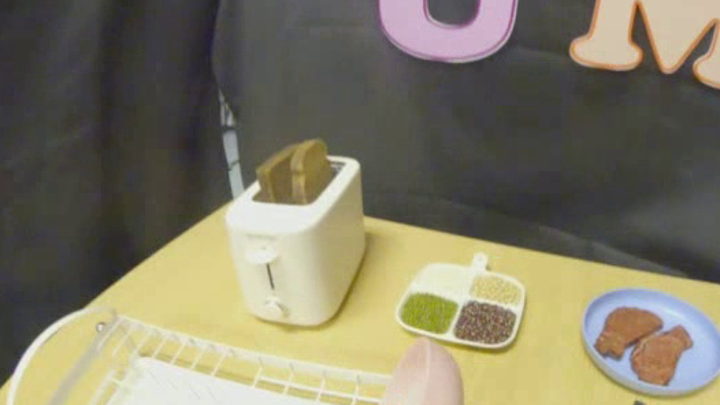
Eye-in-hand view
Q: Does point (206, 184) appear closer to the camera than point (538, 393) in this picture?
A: No.
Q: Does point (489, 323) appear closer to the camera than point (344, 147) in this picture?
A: Yes.
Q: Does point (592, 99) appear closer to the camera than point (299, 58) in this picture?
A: Yes.
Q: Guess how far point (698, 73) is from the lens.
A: Roughly 54.9 centimetres.
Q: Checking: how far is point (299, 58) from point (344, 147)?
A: Roughly 23.8 centimetres.
